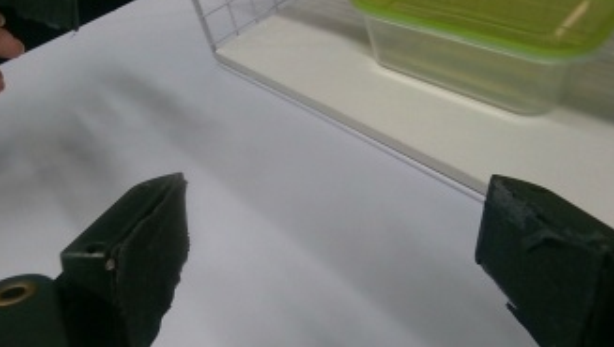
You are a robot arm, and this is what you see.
From the viewpoint, the spot at pixel (x=85, y=120) is farther than the spot at pixel (x=427, y=72) by approximately 7.3 cm.
Of the spot at pixel (x=414, y=158) and the spot at pixel (x=562, y=53), the shallower in depth is the spot at pixel (x=562, y=53).
The spot at pixel (x=141, y=130) has a depth from the camera of 32.5 cm.
The range offset of the spot at pixel (x=374, y=98) beyond the spot at pixel (x=453, y=331) is 9.8 cm.
The straight-line distance between the spot at pixel (x=141, y=130) and the spot at pixel (x=427, y=72) is 22.2 cm.
The distance from the spot at pixel (x=414, y=158) to the spot at pixel (x=453, y=331) is 10.4 cm.
